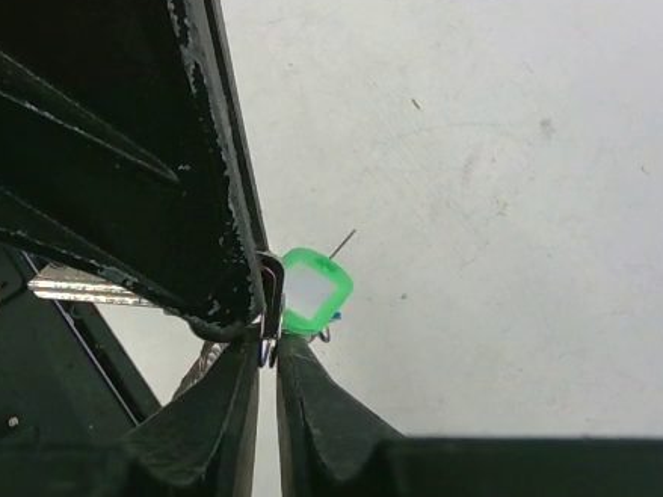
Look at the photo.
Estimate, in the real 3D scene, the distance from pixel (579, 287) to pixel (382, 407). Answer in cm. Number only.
21.1

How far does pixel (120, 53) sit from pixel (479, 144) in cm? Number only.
51.7

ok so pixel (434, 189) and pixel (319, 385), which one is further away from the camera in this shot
pixel (434, 189)

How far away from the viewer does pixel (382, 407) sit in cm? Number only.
50.2

